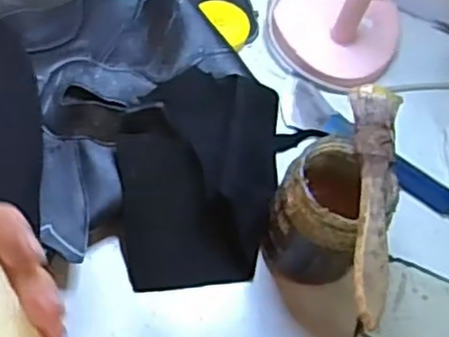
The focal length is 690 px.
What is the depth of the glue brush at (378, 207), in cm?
38.3
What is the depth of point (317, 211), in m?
0.404
